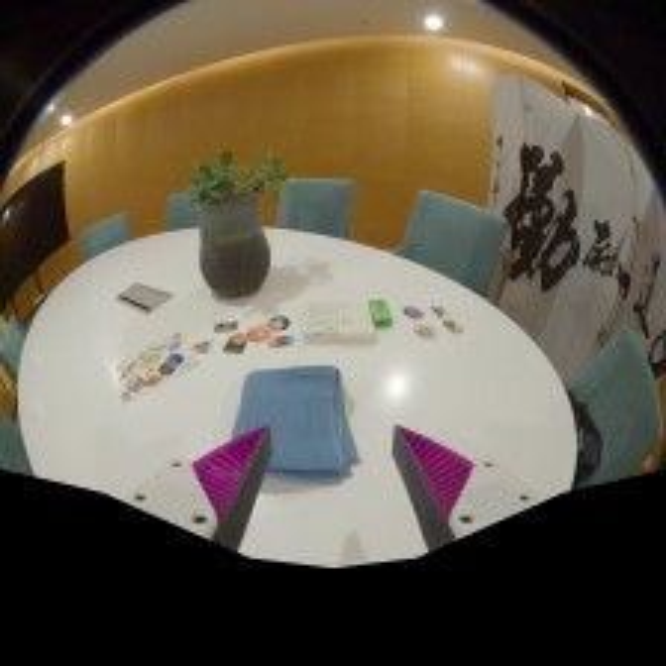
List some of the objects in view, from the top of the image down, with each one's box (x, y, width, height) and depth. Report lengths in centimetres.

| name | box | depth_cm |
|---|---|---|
| green plant | [187, 149, 101, 53] | 47.1 |
| teal chair | [277, 178, 77, 60] | 142.8 |
| teal chair | [398, 190, 107, 107] | 106.2 |
| teal chair | [166, 190, 33, 42] | 151.1 |
| dark ceramic vase | [196, 193, 75, 104] | 58.0 |
| gray notebook | [119, 282, 53, 30] | 69.4 |
| green small box | [369, 300, 23, 27] | 61.9 |
| round colorful sticker | [265, 315, 26, 15] | 60.5 |
| round colorful sticker | [413, 324, 24, 18] | 59.1 |
| round colorful sticker | [247, 327, 24, 15] | 57.0 |
| colorful sticker sheet | [116, 333, 92, 68] | 48.1 |
| blue folded towel | [232, 366, 128, 119] | 38.0 |

